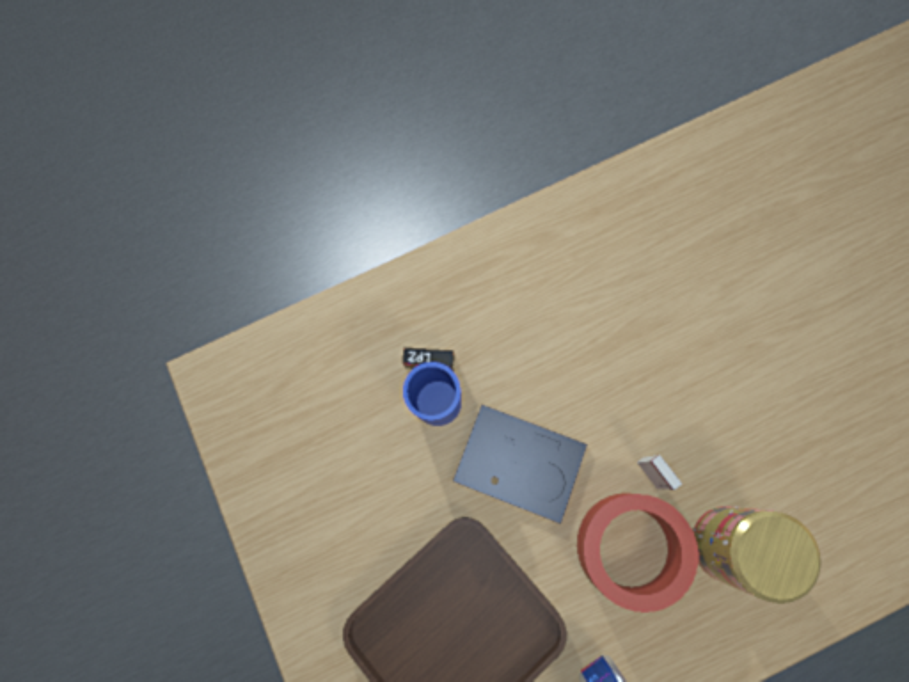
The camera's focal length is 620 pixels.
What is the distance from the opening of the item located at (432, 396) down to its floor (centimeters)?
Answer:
8.7 cm
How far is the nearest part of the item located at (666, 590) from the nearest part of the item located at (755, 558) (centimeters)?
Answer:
0.8 cm
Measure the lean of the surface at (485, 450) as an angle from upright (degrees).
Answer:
90 degrees
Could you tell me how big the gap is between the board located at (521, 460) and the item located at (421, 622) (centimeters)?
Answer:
2.7 cm
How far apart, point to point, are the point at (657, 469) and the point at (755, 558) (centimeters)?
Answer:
10.9 cm
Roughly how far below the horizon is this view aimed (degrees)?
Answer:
77 degrees
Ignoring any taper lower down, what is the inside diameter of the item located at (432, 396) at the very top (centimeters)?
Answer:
4.6 cm
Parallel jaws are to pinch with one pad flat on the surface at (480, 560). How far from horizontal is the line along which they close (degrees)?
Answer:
90 degrees
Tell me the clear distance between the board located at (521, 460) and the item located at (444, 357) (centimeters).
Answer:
4.7 cm
